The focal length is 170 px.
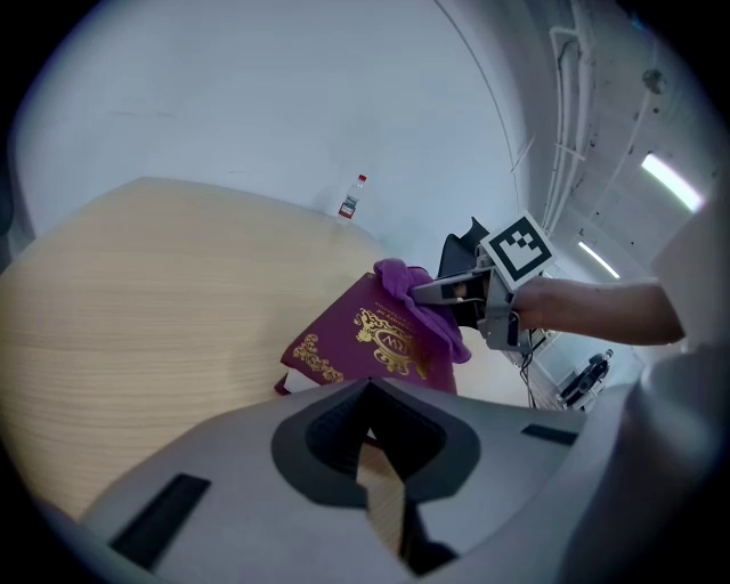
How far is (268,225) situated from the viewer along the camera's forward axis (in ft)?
1.249

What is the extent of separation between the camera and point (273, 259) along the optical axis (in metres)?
0.273

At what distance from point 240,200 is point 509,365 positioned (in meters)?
0.965

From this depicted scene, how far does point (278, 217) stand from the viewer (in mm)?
460

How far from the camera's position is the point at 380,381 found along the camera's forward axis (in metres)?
0.098

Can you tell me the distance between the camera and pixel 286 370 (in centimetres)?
14.1

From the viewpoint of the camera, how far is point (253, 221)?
0.359 metres

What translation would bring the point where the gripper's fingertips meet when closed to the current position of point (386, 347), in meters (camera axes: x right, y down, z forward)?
(0.013, -0.002, 0.045)

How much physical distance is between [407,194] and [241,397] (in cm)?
118.1

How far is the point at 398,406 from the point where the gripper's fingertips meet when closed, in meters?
0.038

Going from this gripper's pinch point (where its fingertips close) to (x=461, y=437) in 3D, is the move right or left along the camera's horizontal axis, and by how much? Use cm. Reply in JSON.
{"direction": "right", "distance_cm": 2.4}

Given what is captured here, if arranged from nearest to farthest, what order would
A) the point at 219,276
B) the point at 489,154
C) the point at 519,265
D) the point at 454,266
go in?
1. the point at 519,265
2. the point at 219,276
3. the point at 454,266
4. the point at 489,154

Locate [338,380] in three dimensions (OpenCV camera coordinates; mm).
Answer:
(-19, 66, 121)

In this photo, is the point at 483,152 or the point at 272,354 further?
the point at 483,152

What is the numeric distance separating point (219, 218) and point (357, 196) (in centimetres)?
56.7

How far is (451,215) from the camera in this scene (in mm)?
1323

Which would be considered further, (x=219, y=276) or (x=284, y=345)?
(x=219, y=276)

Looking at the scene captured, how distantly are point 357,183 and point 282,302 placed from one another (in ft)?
2.247

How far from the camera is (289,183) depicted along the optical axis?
2.054ft

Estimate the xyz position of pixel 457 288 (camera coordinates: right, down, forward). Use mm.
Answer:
(120, -6, 202)

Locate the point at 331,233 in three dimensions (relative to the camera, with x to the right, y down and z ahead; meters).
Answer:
(-0.111, -0.205, 0.567)

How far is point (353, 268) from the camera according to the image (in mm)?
400

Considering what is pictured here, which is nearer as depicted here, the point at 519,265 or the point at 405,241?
the point at 519,265

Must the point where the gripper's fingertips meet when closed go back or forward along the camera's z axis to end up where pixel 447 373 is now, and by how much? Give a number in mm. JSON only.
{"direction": "forward", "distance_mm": 53}

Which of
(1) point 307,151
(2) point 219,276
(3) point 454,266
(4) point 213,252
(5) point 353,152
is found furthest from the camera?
(3) point 454,266

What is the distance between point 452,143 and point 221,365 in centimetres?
146.2

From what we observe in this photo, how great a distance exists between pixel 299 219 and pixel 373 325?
1.649 ft
